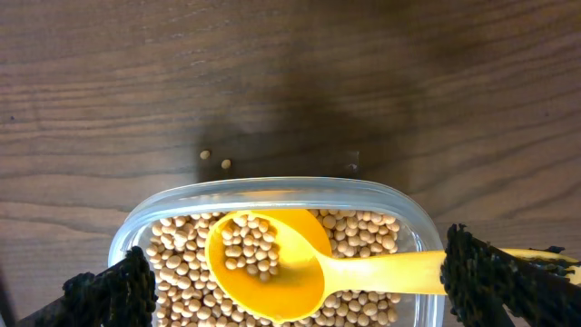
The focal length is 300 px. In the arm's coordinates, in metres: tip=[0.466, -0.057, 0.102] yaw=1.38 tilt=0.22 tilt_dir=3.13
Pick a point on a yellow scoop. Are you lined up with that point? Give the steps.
Yellow scoop: at (285, 299)
Where the gripper would land: (291, 220)
Offset right in the picture ≈ -0.004 m
Offset up in the picture ≈ -0.056 m
Picture right, in the arm's axes = (cos(yaw), sin(yaw)) = (cos(1.38), sin(1.38)) = (0.190, 0.982)
Picture up, in the arm's axes = (-sin(yaw), cos(yaw)) = (-0.982, 0.190)
Move = offset right · picture right + offset up · picture up = -0.004 · (0.190, 0.982) + (-0.056) · (-0.982, 0.190) = (0.054, -0.015) m
Target = tip + move = (0.466, -0.057) + (0.054, -0.015) = (0.520, -0.072) m
Length of the move = √(0.054² + (-0.015)²) = 0.056 m
Lined up (within 0.02 m)? 0.056 ≥ 0.02, so no
